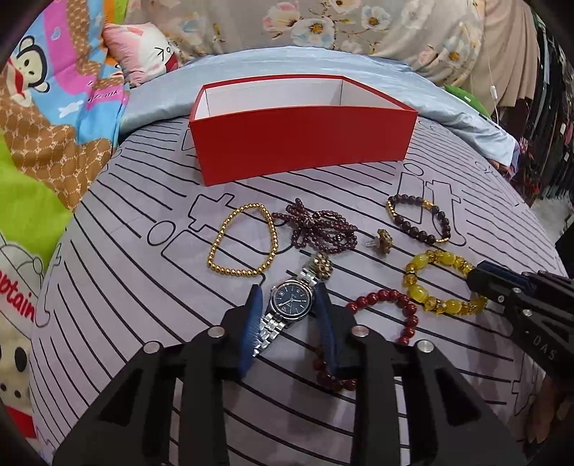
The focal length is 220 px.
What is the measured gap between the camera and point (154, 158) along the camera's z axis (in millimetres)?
232

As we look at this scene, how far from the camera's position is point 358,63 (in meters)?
0.75

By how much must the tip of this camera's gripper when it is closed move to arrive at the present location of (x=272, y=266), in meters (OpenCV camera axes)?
(-0.009, -0.013, 0.011)

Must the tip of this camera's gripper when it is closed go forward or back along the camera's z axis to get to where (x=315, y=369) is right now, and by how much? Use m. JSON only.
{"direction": "back", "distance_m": 0.029}

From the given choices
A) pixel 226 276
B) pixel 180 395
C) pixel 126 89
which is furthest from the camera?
pixel 126 89

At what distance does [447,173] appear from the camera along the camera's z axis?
22.4 centimetres

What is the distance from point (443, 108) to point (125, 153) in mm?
669

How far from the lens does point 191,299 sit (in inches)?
4.88

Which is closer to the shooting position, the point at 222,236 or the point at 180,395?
the point at 180,395

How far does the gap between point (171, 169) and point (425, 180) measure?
28.4 centimetres

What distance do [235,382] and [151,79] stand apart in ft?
3.16

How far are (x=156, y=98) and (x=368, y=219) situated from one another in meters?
0.45

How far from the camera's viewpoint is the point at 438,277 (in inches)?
5.32

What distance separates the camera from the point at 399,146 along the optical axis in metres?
0.21

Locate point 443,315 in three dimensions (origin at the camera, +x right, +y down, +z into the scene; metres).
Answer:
(0.107, 0.057, 0.116)

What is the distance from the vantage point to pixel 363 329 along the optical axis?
0.08m

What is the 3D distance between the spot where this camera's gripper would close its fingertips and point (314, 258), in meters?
0.03

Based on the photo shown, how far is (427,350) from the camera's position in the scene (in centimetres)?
6.1

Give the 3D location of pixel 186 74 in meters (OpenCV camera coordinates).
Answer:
(-0.325, -0.513, 0.520)

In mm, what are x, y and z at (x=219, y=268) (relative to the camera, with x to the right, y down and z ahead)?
(-44, 23, 137)

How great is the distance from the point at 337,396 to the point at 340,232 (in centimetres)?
10.7

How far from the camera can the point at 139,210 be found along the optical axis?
0.17 meters

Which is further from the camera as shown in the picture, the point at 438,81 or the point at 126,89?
the point at 438,81

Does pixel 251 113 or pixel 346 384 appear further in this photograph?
pixel 251 113

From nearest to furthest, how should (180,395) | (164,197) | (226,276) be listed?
1. (180,395)
2. (226,276)
3. (164,197)

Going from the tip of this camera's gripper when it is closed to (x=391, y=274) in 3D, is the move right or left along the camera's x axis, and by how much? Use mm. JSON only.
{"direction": "right", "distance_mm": 72}

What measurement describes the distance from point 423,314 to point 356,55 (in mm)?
1190
